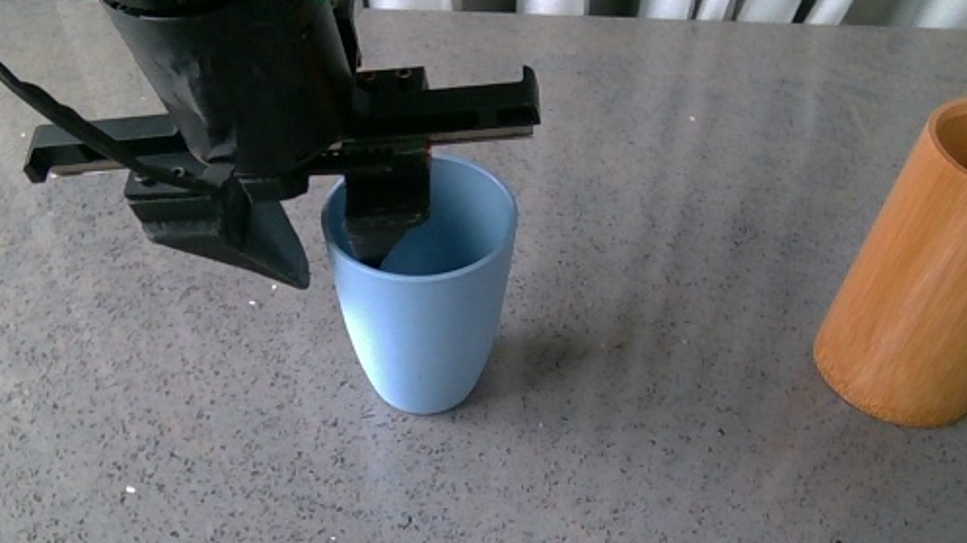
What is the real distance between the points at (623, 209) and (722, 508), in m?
0.220
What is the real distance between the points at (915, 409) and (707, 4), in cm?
43.7
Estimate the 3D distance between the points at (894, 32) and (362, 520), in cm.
62.8
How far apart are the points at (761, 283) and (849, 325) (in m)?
0.081
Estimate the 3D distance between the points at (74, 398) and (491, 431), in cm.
21.1
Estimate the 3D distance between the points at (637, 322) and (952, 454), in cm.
16.5
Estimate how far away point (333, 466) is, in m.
0.358
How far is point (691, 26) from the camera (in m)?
0.651
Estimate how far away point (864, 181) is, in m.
0.509
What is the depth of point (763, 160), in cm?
52.6
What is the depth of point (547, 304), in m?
0.430
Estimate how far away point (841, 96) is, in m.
0.579
